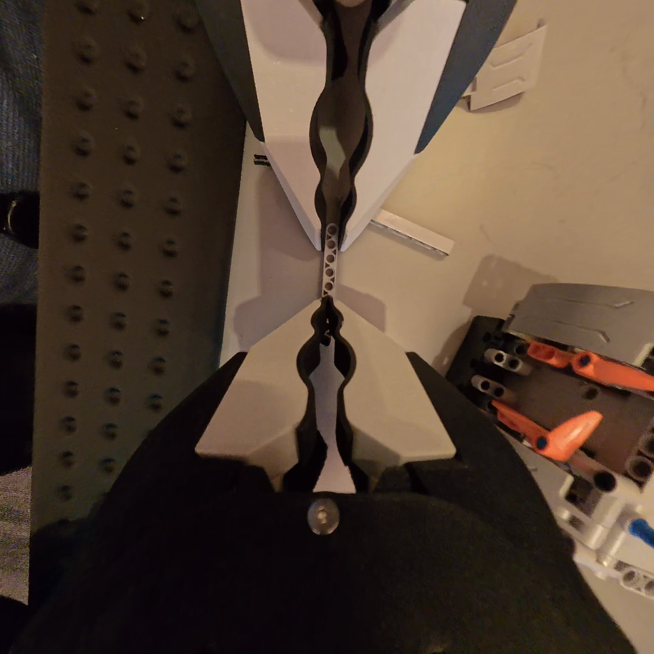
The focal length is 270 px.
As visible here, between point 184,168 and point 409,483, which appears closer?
point 409,483

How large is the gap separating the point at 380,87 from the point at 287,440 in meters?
0.116

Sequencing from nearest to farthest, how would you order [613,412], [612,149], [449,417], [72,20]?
[449,417]
[613,412]
[72,20]
[612,149]

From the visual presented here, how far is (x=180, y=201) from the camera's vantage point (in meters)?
0.144

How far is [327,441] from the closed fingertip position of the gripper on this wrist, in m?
0.095

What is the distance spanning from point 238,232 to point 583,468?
0.622ft

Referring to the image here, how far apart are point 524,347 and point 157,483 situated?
0.164 metres

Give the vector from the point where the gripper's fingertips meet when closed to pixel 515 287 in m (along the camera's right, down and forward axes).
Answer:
(0.117, -0.010, 0.019)

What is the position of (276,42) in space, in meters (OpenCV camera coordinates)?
(-0.016, -0.088, 0.085)

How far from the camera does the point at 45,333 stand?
0.496 ft

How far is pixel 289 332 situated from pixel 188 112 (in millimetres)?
128

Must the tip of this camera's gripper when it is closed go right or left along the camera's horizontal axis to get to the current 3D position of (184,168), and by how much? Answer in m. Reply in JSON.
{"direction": "left", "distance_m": 0.074}

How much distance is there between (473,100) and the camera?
0.153m

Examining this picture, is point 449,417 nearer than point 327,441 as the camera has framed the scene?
Yes

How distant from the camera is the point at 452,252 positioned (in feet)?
0.552

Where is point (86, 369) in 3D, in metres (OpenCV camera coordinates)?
(-0.135, 0.024, 0.154)

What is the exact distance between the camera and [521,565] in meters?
0.044

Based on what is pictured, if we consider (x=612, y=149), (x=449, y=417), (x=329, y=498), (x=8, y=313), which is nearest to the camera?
(x=329, y=498)

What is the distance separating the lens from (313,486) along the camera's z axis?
0.605ft

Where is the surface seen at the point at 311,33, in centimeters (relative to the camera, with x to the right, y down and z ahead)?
(-0.5, -8.9, 8.3)

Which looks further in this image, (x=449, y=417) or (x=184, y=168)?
(x=184, y=168)

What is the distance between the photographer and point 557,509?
0.091 m

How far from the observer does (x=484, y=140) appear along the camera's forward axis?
0.161 meters

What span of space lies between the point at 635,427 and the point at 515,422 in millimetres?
35

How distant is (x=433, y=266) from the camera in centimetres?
16.9

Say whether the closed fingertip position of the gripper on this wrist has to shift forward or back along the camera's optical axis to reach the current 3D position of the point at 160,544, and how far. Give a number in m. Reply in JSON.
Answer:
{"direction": "back", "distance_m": 0.107}

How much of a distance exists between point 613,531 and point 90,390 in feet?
0.768
